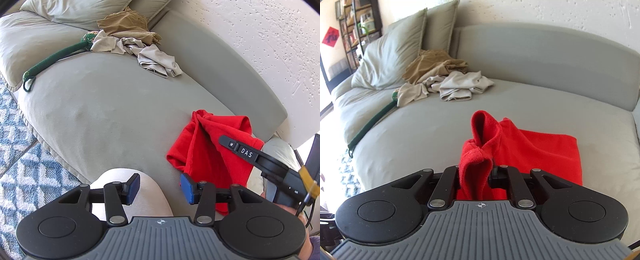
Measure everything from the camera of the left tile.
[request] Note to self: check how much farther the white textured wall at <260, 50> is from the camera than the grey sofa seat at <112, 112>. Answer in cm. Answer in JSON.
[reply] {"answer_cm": 31.3}
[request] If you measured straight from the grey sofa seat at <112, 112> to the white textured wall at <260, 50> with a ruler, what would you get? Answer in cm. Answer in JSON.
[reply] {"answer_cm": 84.6}
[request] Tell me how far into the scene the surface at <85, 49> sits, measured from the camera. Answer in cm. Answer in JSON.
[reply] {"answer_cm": 38.0}
